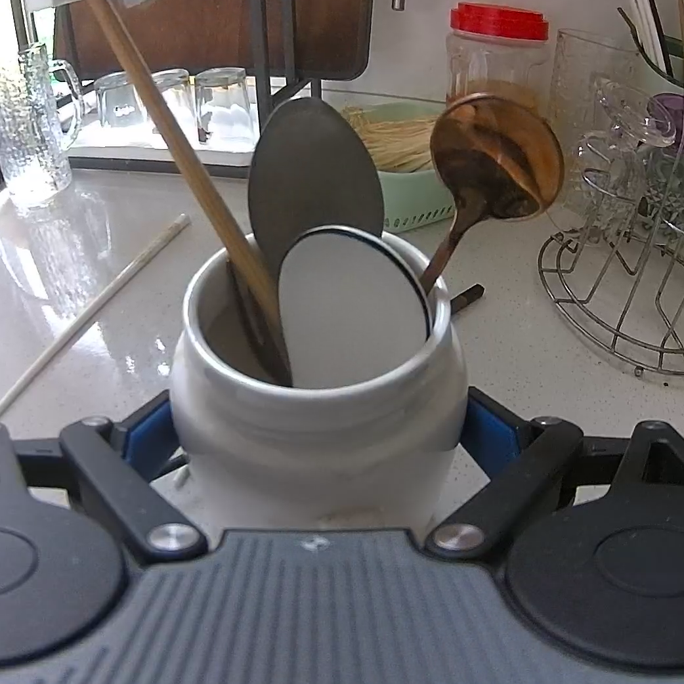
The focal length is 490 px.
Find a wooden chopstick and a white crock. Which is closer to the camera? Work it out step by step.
Wooden chopstick: pixel (245, 261), depth ≈ 11.3 cm
White crock: pixel (362, 453), depth ≈ 9.1 cm
Comparison: 9.1 < 11.3
Closer: white crock
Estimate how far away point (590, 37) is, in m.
0.389
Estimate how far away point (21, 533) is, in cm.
4.8
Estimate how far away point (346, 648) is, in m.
0.037
